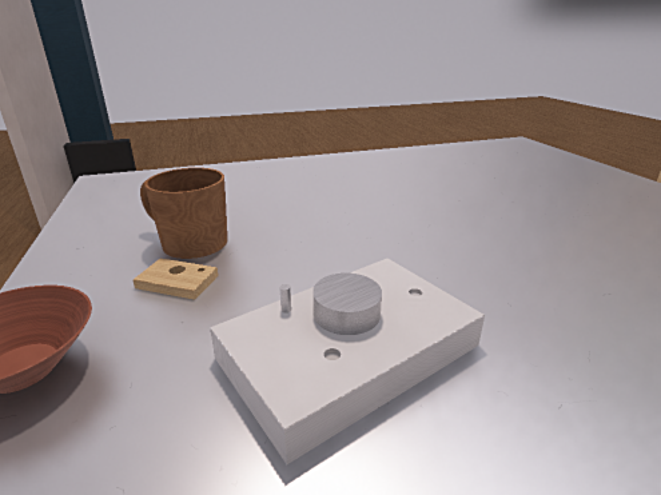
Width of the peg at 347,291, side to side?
around 0.05 m
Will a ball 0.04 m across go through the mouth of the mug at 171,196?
yes
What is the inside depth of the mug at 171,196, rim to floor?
around 0.07 m
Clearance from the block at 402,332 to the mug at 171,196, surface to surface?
around 0.15 m
